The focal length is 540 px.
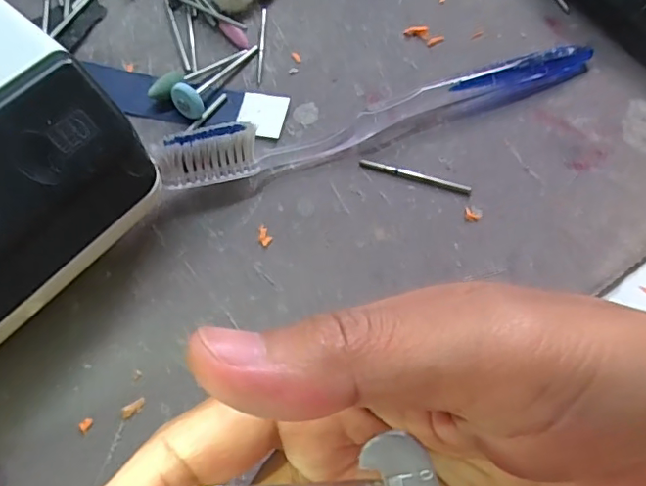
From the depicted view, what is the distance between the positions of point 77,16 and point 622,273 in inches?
9.77

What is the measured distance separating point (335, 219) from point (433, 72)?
0.277 ft

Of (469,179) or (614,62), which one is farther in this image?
(614,62)

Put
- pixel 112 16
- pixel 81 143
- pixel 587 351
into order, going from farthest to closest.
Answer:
pixel 112 16, pixel 81 143, pixel 587 351

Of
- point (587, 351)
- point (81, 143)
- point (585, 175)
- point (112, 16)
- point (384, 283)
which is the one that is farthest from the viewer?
point (112, 16)

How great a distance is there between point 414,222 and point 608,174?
0.274ft

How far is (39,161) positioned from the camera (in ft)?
0.47

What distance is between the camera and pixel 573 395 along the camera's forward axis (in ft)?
0.31

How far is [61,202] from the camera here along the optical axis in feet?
0.49

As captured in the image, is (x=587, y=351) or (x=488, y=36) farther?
(x=488, y=36)

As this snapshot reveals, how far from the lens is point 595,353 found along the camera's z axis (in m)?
0.10

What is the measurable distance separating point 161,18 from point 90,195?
122 mm

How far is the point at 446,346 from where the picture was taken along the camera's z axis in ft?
0.32

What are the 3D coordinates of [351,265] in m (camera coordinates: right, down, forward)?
(0.010, 0.008, 0.197)

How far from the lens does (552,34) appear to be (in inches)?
9.74

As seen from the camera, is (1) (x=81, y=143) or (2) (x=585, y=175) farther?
(2) (x=585, y=175)

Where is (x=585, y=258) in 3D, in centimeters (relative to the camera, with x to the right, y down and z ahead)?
(9.8, 0.6, 20.2)

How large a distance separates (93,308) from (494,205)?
5.98 inches

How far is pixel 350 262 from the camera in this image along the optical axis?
197 mm

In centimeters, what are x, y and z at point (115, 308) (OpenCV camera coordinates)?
(-7.1, 2.2, 18.7)

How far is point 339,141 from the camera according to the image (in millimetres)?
219

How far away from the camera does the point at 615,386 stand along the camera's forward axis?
9.8cm

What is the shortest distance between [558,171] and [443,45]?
7.7 cm
